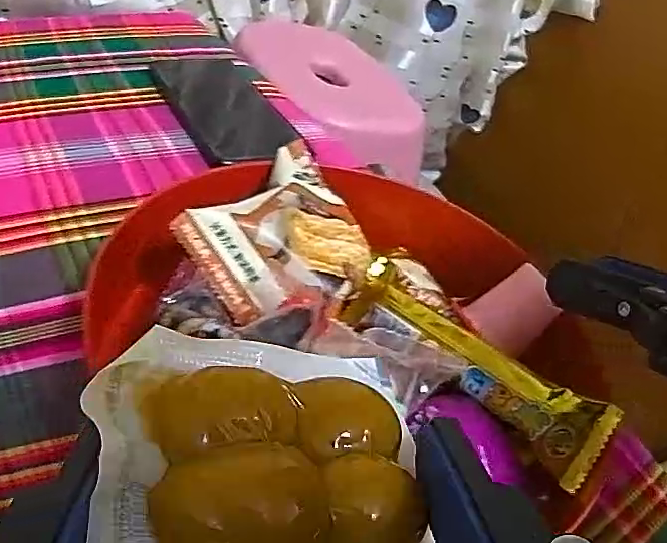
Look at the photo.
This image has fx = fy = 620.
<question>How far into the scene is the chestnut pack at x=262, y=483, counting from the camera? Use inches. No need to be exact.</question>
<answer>4 in</answer>
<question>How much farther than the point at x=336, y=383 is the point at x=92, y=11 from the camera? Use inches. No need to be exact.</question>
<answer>18 in</answer>
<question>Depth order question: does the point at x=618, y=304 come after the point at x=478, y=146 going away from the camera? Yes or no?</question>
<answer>no</answer>
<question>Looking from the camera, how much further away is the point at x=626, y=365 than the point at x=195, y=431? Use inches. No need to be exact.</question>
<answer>33 in</answer>
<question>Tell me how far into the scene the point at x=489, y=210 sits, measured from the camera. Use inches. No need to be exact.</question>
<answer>44 in</answer>
